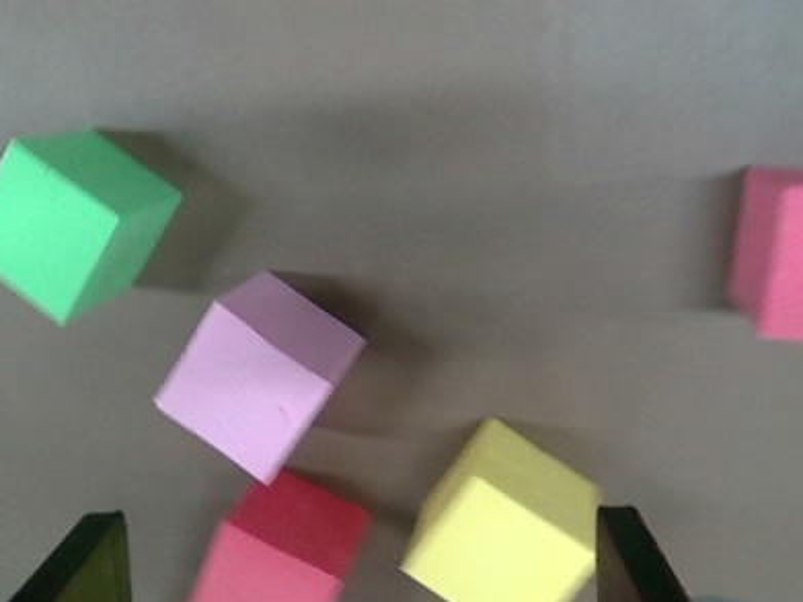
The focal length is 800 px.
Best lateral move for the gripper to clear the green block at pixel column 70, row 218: right.
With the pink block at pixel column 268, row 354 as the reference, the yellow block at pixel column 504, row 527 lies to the right in the picture.
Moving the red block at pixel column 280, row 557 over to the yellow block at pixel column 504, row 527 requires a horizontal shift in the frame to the right.
